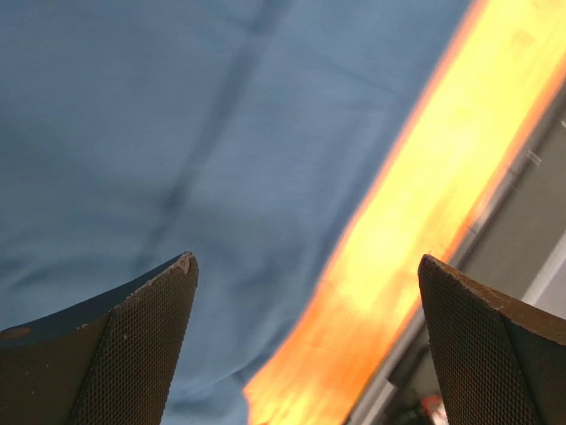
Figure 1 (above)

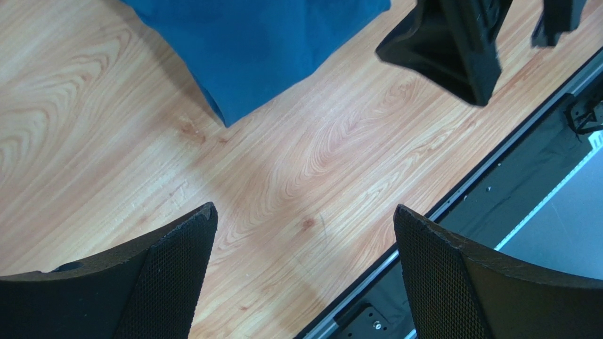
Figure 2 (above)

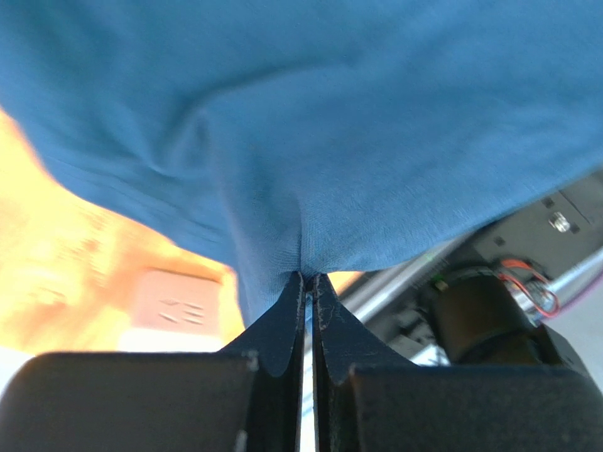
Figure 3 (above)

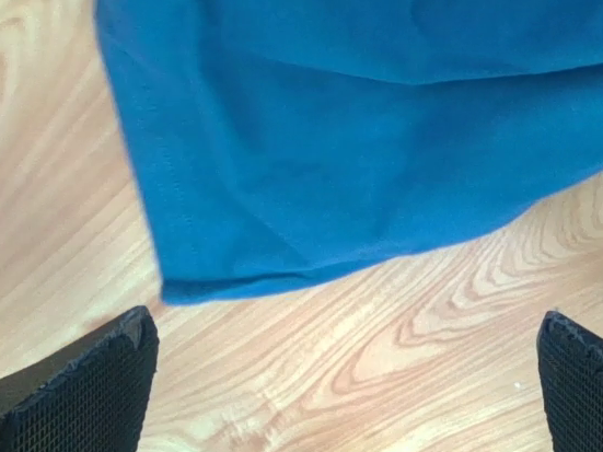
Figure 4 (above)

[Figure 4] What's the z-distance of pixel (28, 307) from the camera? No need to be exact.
36 cm
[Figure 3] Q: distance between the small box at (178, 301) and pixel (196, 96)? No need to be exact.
12 cm
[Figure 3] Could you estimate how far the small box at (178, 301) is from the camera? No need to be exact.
25 cm
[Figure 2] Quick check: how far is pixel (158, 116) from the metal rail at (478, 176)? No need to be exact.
43 cm
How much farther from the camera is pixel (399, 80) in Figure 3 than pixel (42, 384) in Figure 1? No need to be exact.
14 cm
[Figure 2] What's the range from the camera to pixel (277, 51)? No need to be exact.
27 cm
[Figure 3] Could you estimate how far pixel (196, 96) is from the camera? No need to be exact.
20 cm
